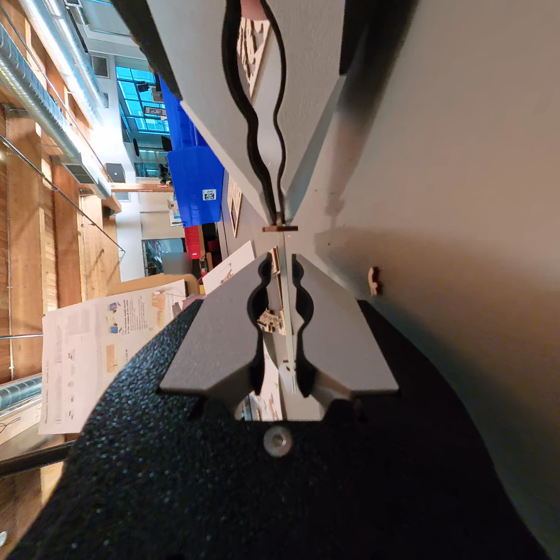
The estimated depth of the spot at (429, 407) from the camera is 6 cm.
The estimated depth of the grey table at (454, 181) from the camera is 7 cm.
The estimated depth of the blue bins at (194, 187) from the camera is 51 cm.
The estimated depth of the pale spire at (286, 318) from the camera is 15 cm.
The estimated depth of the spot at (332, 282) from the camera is 11 cm.
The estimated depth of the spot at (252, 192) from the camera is 11 cm.
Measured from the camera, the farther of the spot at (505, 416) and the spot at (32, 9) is the spot at (32, 9).
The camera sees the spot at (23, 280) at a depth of 353 cm.
